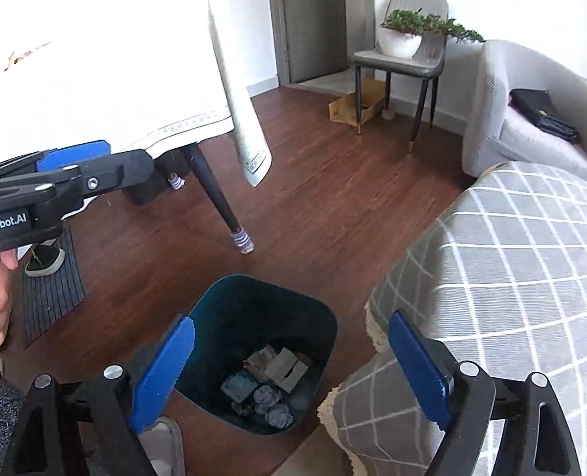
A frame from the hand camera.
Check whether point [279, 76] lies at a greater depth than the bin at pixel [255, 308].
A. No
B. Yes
B
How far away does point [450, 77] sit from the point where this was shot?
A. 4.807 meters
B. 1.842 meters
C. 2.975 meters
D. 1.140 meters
D
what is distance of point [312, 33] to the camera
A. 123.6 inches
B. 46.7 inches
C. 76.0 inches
C
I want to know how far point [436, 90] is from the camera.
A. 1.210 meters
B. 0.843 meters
A
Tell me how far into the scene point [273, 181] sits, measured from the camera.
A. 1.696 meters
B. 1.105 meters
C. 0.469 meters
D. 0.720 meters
B
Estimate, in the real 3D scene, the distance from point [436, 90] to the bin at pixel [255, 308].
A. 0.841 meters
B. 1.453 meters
B
